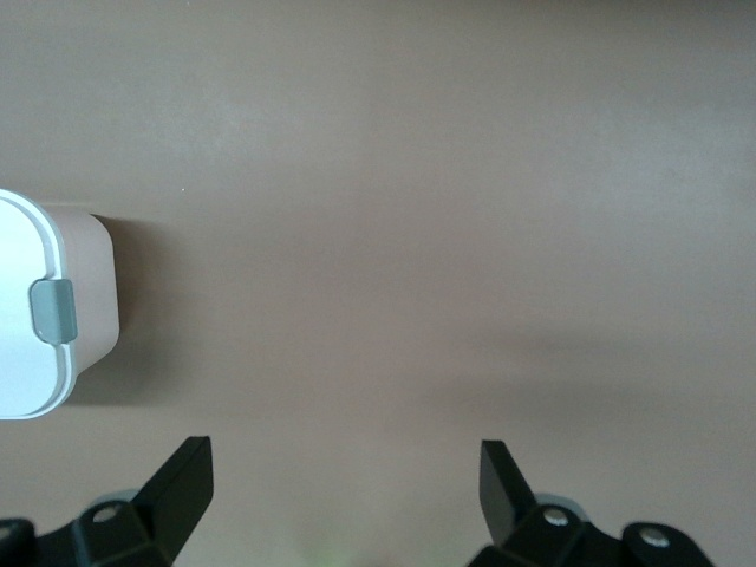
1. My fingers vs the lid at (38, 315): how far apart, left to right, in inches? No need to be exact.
left: 13 in
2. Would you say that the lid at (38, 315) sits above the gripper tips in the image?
yes
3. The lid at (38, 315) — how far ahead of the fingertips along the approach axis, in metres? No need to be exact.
0.28 m
